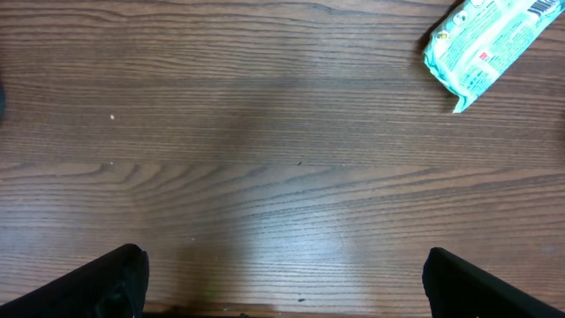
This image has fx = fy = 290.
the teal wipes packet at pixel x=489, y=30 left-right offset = right: 17.5 cm
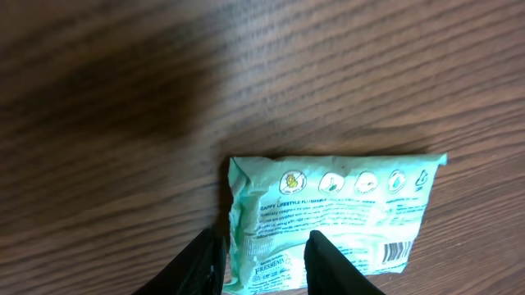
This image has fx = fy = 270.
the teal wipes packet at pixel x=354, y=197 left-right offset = right: 4.7 cm
